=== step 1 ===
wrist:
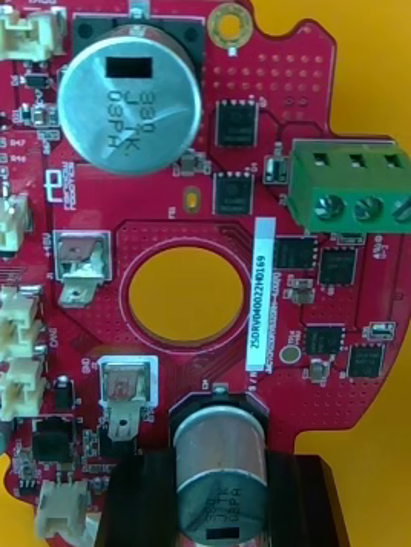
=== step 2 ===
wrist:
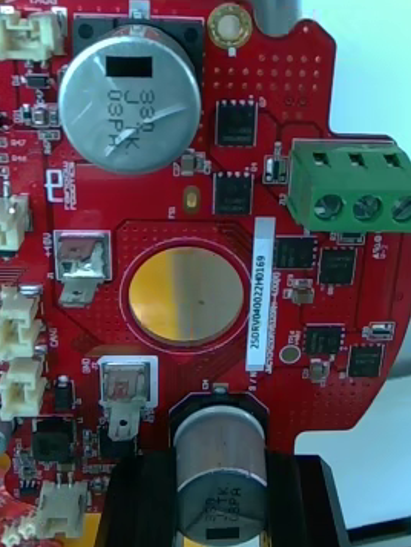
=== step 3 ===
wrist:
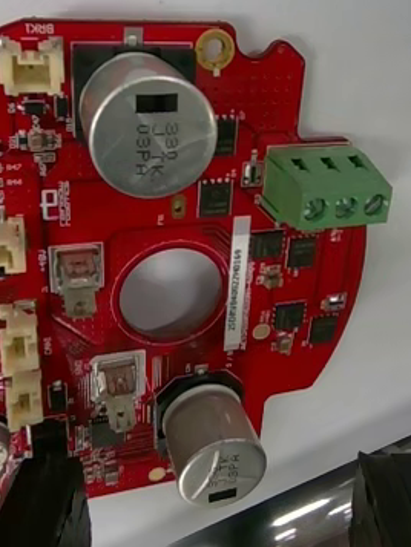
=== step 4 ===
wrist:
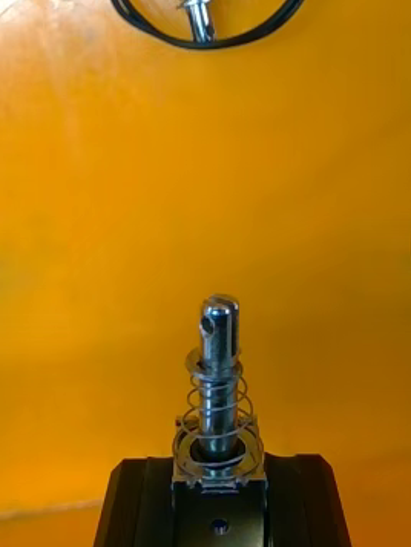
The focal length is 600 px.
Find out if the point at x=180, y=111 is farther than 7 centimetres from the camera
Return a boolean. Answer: True
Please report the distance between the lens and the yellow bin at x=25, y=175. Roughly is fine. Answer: 15 centimetres
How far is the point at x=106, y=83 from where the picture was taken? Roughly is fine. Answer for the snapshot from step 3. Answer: 7 centimetres
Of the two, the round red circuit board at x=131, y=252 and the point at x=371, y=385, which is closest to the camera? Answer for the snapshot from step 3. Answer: The round red circuit board at x=131, y=252
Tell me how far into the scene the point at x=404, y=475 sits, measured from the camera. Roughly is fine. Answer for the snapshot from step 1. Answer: 20 centimetres
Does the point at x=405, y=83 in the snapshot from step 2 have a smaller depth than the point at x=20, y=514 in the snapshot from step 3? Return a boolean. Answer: False
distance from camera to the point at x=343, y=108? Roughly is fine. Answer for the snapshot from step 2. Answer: 23 centimetres
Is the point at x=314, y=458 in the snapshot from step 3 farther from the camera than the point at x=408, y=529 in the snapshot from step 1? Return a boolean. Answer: False
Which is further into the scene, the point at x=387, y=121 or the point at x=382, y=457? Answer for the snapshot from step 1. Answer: The point at x=382, y=457
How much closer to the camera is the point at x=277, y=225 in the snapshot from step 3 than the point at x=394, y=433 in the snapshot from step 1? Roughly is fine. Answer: 8 centimetres
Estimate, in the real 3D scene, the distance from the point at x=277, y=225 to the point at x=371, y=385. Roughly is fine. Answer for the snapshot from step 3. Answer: 5 centimetres
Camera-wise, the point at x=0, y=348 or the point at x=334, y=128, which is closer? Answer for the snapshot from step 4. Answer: The point at x=334, y=128
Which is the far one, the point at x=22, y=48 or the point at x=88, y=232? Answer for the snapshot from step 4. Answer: The point at x=88, y=232
